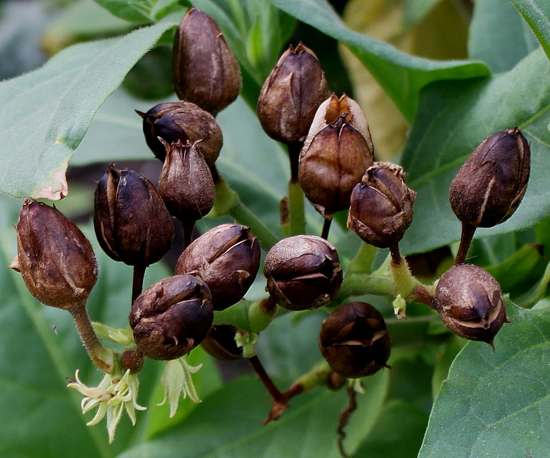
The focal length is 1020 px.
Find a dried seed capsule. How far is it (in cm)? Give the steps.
Location: (335, 154)
Endpoints: (323, 216), (346, 96)
Span in the image = √((346 − 323)² + (216 − 96)²) = 122 px
Real span ≈ 1.8 cm
Distance = focal length × real span / span in the image = 1020 × 1.8 / 122 = 15.0 cm
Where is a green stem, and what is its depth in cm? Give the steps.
Location: (92, 340)
Endpoints: (74, 307), (110, 372)
Span in the image = √((110 − 74)² + (372 − 307)²) = 74 px
Real span ≈ 1.0 cm
Distance = focal length × real span / span in the image = 1020 × 1.0 / 74 = 13.8 cm
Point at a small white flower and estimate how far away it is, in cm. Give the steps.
Location: (110, 399)
Endpoints: (67, 386), (146, 407)
Span in the image = √((146 − 67)² + (407 − 386)²) = 82 px
Real span ≈ 1.1 cm
Distance = focal length × real span / span in the image = 1020 × 1.1 / 82 = 13.7 cm
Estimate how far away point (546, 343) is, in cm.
15.4
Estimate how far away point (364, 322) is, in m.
0.152
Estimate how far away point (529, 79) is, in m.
0.174
